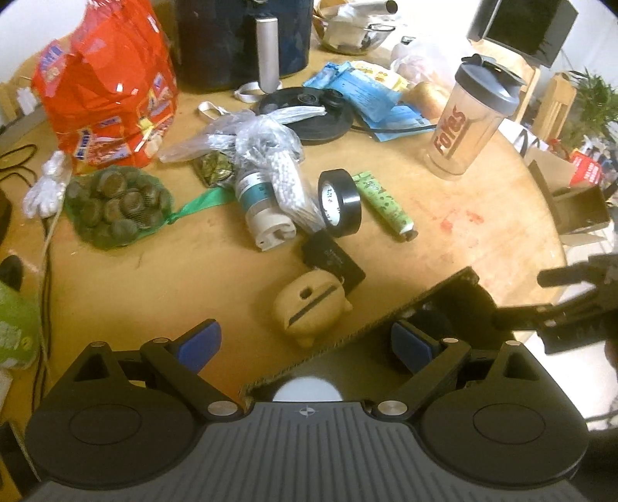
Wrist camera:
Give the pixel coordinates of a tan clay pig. x=309, y=305
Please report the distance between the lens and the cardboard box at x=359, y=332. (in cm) 20.3 cm.
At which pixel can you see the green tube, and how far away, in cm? x=386, y=207, 33.0 cm
